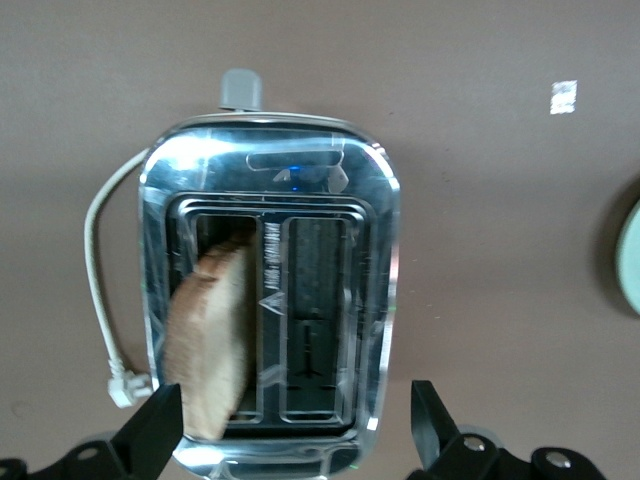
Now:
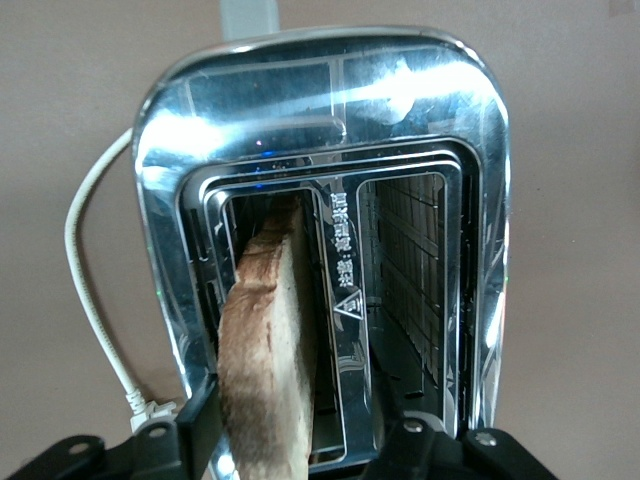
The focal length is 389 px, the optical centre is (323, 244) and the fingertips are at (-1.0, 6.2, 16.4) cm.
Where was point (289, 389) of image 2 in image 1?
[217, 352]
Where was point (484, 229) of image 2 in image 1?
[375, 264]
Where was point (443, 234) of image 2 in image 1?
[346, 263]
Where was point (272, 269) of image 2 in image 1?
[219, 267]
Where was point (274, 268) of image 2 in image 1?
[221, 267]
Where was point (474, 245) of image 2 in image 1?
[367, 274]
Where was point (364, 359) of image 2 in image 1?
[281, 346]
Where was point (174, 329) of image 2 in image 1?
[149, 300]
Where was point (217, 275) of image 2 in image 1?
[184, 266]
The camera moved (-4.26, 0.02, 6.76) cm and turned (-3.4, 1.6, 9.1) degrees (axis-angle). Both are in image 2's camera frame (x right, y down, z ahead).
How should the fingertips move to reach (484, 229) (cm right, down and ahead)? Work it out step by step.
In image 1: (375, 264)
Lens distortion: small
With the camera's turn undone = (375, 264) rotated by (3.4, -1.6, -9.1) degrees = (365, 233)
Parallax in x = 365 - 484 = -119 px
Pixels from centre = 365 - 323 = 42 px
Depth = (focal length * move right - pixels from centre * move ahead) / parallax = (389 * (-4.26) - 42 * 6.76) / (-119) = (-1657.14 - 283.92) / (-119) = -1941.06 / (-119) = 16.3 cm
Right of the camera = (x - centre x) * depth / focal length = (484 - 323) * 16.3 / 389 = 6.7 cm
Down from the camera = (y - centre y) * depth / focal length = (229 - 244) * 16.3 / 389 = -0.6 cm
From the fingertips = (right, down, depth) - fingertips = (6.7, -0.6, 16.3) - (-1.0, 6.2, 16.4) = (7.7, -6.8, -0.1) cm
Would the fingertips close on that exact spot? no
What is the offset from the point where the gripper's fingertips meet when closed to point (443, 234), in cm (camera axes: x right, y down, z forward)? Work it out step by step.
In image 1: (346, 263)
Lens distortion: small
With the camera's turn undone = (346, 263) rotated by (3.4, -1.6, -9.1) degrees = (336, 237)
Parallax in x = 336 - 443 = -107 px
Pixels from centre = 336 - 323 = 13 px
Depth = (focal length * move right - pixels from centre * move ahead) / parallax = (389 * (-4.26) - 13 * 6.76) / (-107) = (-1657.14 - 87.88) / (-107) = -1745.02 / (-107) = 16.3 cm
Right of the camera = (x - centre x) * depth / focal length = (443 - 323) * 16.3 / 389 = 5.0 cm
Down from the camera = (y - centre y) * depth / focal length = (234 - 244) * 16.3 / 389 = -0.4 cm
From the fingertips = (right, down, depth) - fingertips = (5.0, -0.4, 16.3) - (-1.0, 6.2, 16.4) = (6.0, -6.6, -0.1) cm
Would the fingertips close on that exact spot? no
